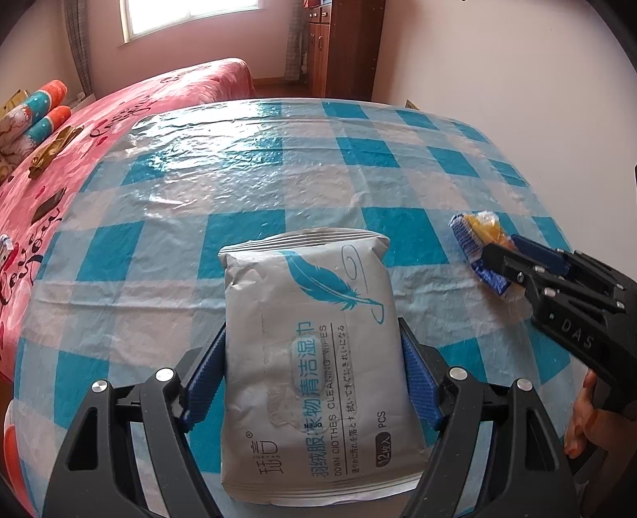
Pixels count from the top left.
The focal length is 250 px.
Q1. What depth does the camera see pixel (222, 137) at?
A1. 23.8 cm

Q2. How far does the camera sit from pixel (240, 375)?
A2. 8.9 cm

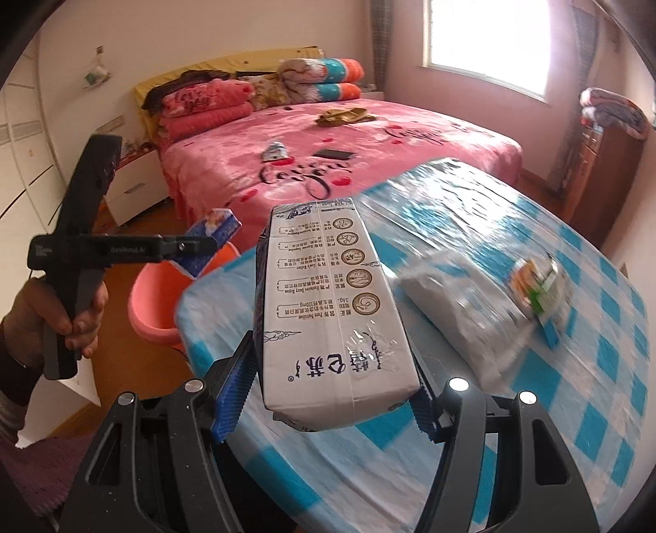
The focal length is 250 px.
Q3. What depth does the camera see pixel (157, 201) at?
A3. 152.5 cm

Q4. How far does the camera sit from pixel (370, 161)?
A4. 71.5 cm

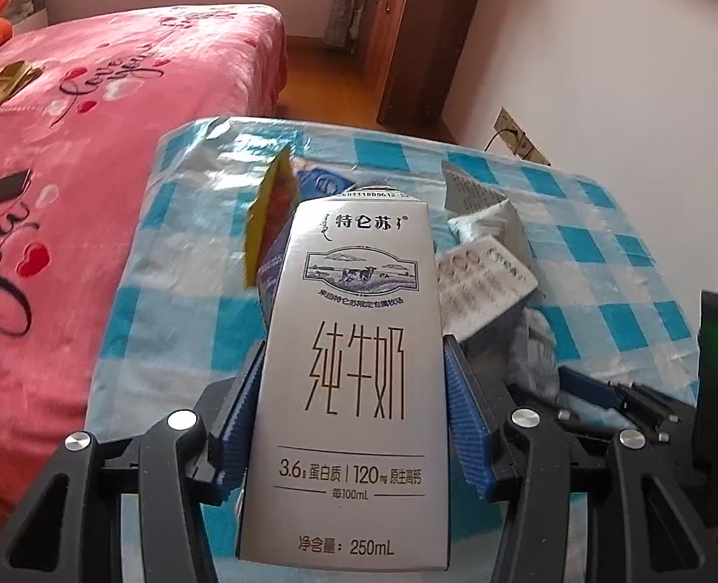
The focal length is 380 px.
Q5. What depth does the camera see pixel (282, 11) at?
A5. 194.4 cm

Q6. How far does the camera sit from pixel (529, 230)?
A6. 36.6 cm

